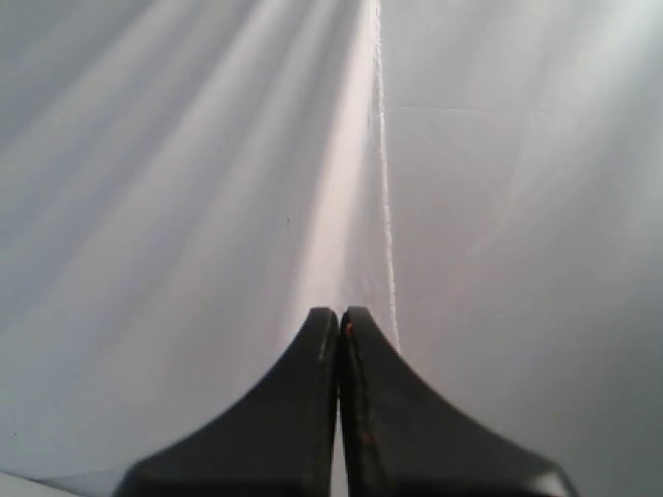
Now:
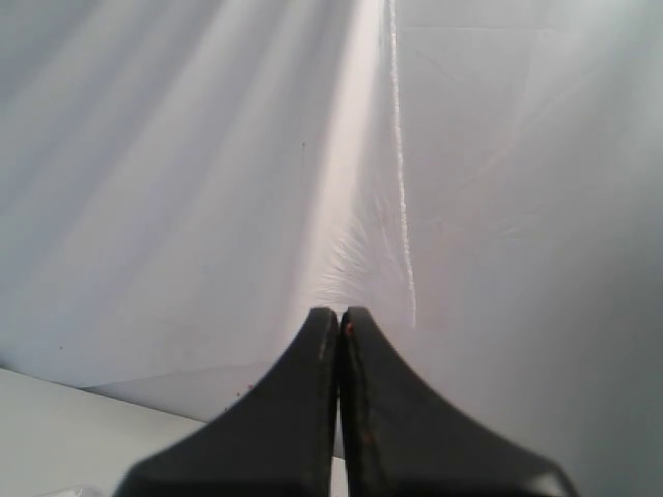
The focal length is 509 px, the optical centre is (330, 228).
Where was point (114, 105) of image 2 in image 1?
[93, 175]
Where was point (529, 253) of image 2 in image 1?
[525, 339]
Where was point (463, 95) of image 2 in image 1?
[453, 175]
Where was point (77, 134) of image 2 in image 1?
[52, 204]
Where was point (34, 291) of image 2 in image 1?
out of view
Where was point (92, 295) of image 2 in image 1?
[55, 376]
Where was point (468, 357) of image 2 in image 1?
hidden
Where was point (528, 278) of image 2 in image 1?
[524, 366]
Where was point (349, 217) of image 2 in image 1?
[335, 297]
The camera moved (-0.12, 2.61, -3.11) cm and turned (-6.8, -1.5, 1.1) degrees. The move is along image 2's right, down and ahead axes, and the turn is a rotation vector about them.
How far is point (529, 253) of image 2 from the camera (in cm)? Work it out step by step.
In image 1: (525, 339)
Lens distortion: small
With the camera's turn undone = (525, 339) rotated by (6.8, 1.5, -1.1) degrees = (538, 274)
Disparity in y = 274 - 253 = 21 px
Pixels from centre = 274 - 228 = 46 px
Depth = (focal length * move down - pixels from centre * move ahead) / disparity = (509 * 2.61 - 46 * (-3.11)) / 21 = (1328.49 - (-143.06)) / 21 = 1471.55 / 21 = 70.1 cm
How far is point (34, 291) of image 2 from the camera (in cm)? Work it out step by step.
In image 1: out of view, so can't triangulate
Depth by eye ~ 81.6 cm
